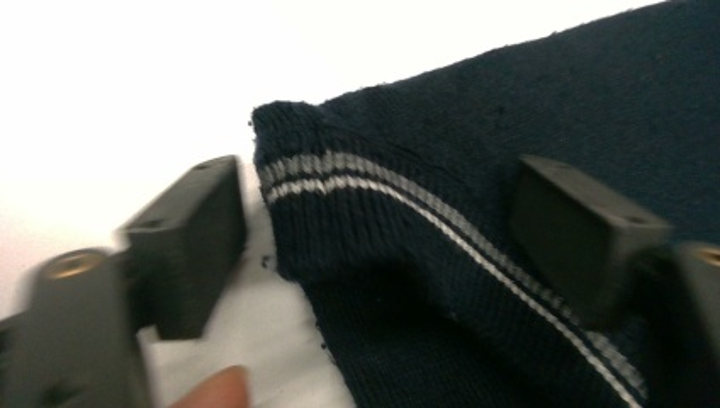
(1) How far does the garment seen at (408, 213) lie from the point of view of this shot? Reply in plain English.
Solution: From the viewpoint of this photo, the garment seen at (408, 213) is 3.8 inches away.
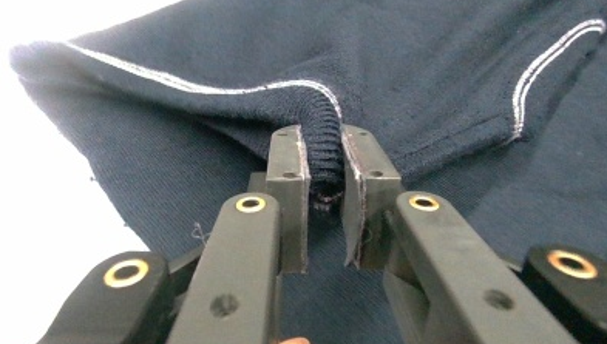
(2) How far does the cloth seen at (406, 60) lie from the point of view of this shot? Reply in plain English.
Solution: From the viewpoint of this photo, the cloth seen at (406, 60) is 7.8 inches away.
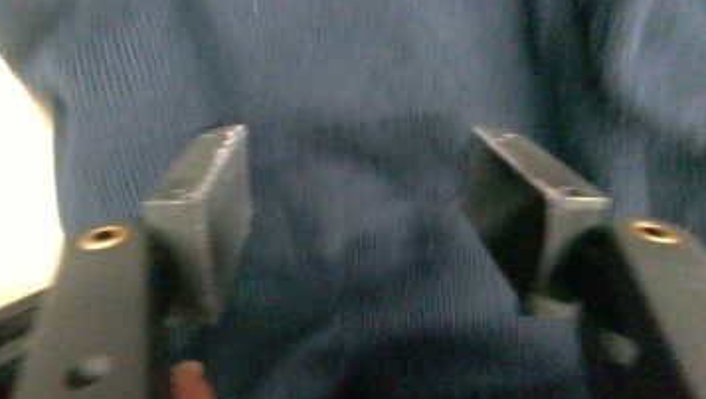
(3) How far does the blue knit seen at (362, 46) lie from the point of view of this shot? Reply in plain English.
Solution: From the viewpoint of this photo, the blue knit seen at (362, 46) is 5.3 inches away.
